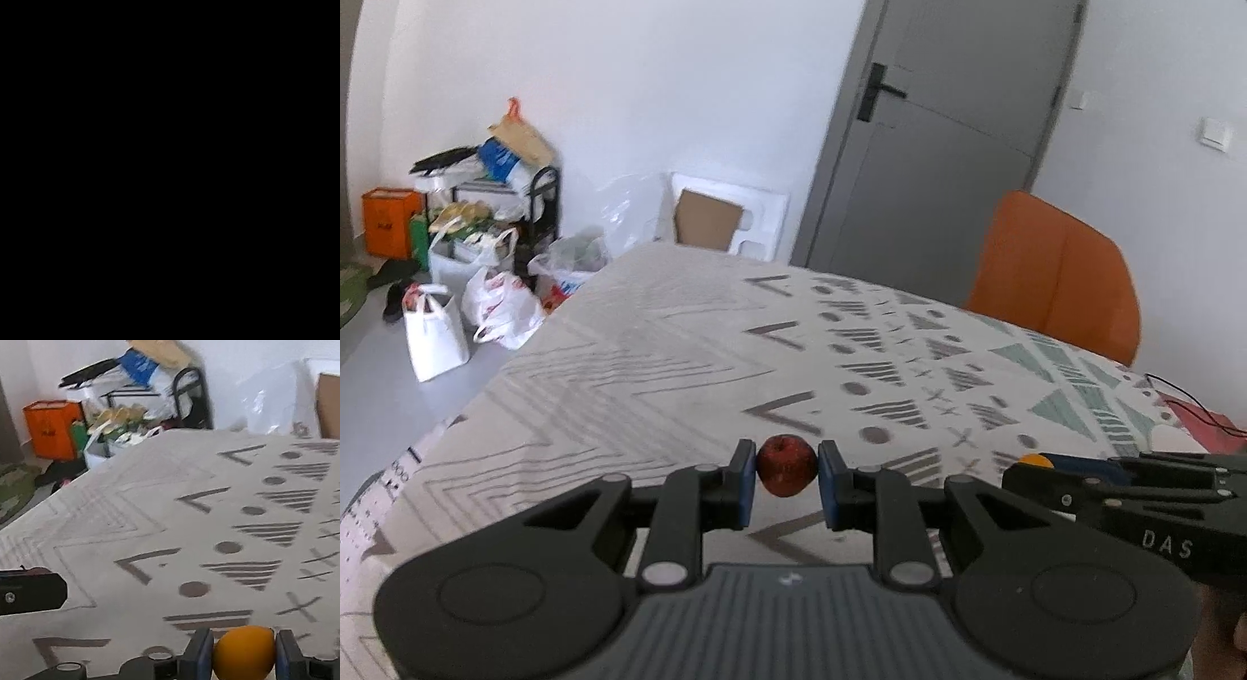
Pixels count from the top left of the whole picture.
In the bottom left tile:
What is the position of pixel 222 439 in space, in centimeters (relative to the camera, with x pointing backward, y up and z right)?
(-43.8, 7.4, 5.4)

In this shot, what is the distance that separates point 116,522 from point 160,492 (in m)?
0.050

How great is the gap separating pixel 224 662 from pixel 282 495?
22.0 cm

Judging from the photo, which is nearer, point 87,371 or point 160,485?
point 160,485

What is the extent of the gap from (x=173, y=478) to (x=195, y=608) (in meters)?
0.173

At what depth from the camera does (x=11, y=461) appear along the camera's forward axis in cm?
269.3

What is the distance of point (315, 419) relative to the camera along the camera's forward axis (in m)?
1.457

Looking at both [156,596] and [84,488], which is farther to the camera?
[84,488]

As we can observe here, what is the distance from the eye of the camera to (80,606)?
0.842ft

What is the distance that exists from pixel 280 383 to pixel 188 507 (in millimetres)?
1255

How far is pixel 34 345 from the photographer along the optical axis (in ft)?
7.605

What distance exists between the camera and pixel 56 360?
7.465 ft

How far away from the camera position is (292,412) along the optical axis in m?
1.413

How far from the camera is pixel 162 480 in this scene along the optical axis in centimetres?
38.3

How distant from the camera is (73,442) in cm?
228.7

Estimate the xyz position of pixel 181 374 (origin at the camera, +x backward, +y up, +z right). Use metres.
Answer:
(-1.672, 0.549, 0.033)

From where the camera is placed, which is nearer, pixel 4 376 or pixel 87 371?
pixel 87 371
